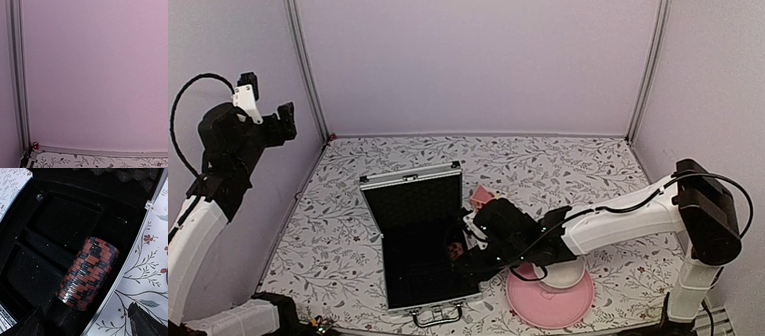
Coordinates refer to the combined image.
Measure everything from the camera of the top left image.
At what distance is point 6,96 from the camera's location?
0.513m

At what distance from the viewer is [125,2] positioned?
1.580ft

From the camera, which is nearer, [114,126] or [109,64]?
[109,64]

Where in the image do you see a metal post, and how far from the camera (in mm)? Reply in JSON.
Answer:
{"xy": [14, 43], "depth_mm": 510}

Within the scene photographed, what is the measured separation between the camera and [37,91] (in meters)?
0.585

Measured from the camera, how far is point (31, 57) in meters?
0.545

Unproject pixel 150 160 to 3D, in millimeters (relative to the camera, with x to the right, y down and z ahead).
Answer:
(207, 228, 610)

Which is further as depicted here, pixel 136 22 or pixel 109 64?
pixel 109 64

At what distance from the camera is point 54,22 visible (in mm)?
507

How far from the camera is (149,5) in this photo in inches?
18.97

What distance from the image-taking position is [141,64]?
0.544m

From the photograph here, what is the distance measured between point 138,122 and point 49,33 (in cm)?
35.2

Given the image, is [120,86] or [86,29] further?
[120,86]

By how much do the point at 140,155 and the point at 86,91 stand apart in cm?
26.9

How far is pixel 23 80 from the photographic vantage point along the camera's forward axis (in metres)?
0.559

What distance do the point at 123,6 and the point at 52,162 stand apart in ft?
1.498

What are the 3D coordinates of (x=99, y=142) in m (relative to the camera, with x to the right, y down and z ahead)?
(0.050, 0.181, 0.651)

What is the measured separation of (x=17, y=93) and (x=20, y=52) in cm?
11.7
